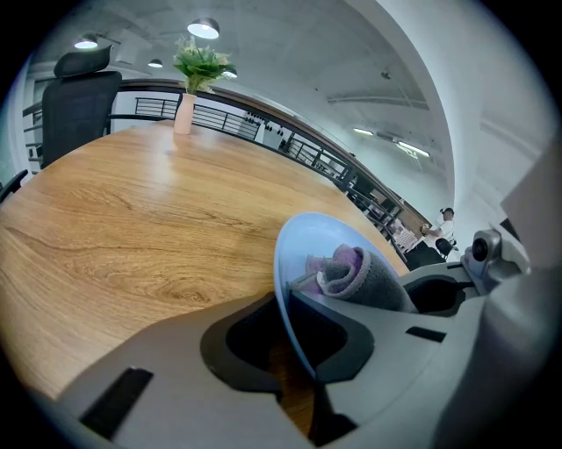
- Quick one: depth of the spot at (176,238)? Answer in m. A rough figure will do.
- 0.11 metres
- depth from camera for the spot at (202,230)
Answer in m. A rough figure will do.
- 0.13 metres
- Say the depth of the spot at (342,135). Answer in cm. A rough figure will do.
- 484 centimetres
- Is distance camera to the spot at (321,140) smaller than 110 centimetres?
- Yes
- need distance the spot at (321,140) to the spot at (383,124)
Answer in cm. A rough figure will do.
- 509 centimetres
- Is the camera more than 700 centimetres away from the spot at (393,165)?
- No
